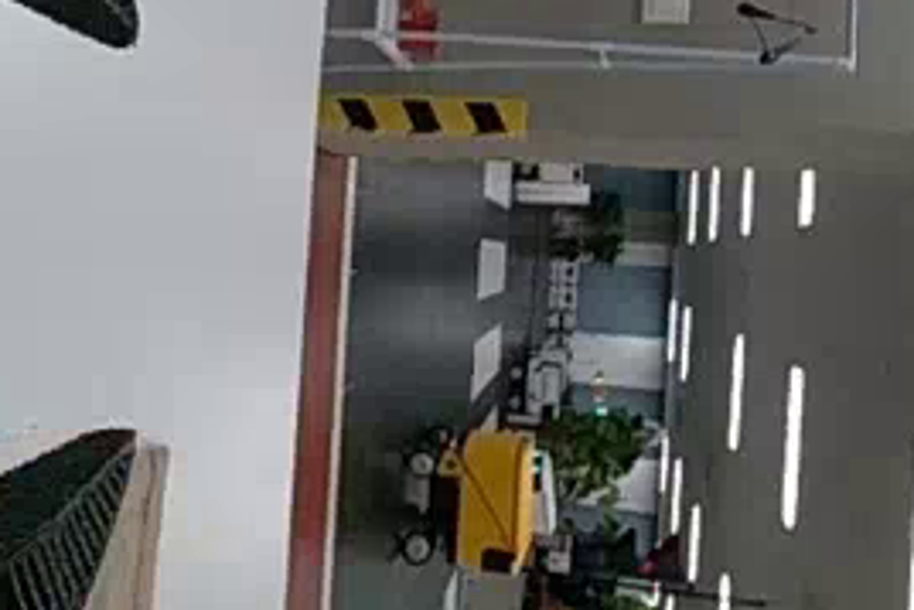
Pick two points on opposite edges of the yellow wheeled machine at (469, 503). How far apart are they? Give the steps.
Real size ≈ 74.2 cm
Edge pixels: (464, 567), (475, 434)
Size in pixels = √((475 − 464)² + (567 − 434)²) = 133 px
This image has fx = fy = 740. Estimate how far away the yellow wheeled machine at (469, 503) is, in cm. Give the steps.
Distance from the camera = focal length × real size / size in pixels = 740 × 74.2 / 133 = 412.8 cm
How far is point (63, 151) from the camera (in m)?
0.294
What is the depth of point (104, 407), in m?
0.326
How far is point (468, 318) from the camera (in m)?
6.391
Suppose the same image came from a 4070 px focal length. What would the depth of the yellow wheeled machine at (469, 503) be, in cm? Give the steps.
Distance from the camera = focal length × real size / size in pixels = 4070 × 74.2 / 133 = 2270.6 cm
